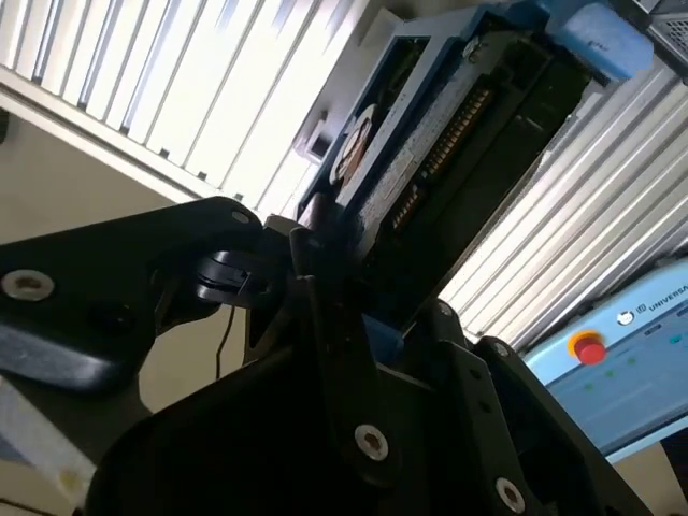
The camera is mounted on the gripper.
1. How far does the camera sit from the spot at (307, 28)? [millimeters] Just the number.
349
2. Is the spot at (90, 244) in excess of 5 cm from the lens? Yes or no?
Yes
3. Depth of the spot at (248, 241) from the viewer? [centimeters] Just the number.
10.7
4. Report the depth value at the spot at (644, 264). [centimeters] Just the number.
45.6
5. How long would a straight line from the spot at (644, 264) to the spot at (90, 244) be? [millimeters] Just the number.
531
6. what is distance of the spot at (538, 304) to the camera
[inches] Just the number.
18.9
